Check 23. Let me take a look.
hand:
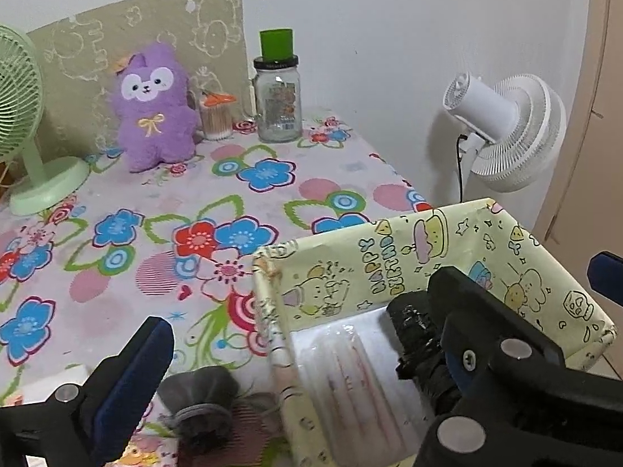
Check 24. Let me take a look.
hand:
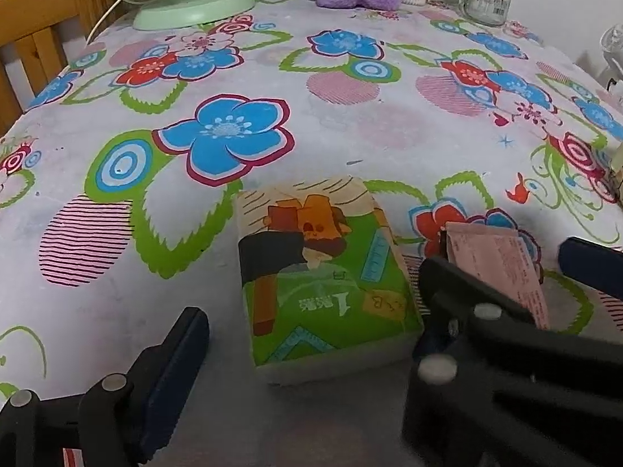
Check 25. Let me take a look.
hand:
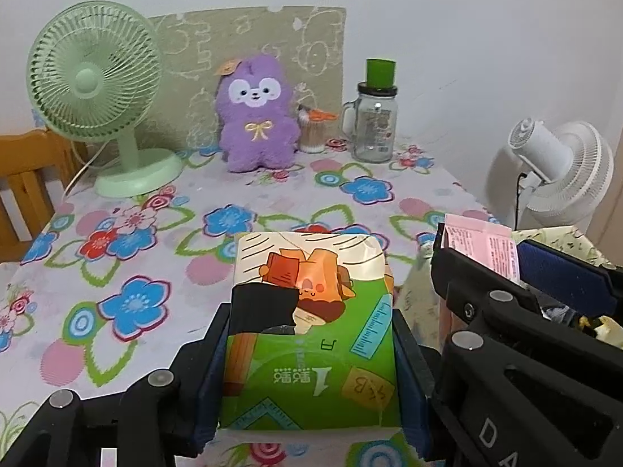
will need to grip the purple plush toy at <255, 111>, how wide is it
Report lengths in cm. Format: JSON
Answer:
{"result_cm": 14.2}
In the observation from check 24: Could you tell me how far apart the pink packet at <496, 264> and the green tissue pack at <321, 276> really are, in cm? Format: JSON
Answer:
{"result_cm": 7.7}
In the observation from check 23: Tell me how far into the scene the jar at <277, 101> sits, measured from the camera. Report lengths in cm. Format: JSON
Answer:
{"result_cm": 52.8}
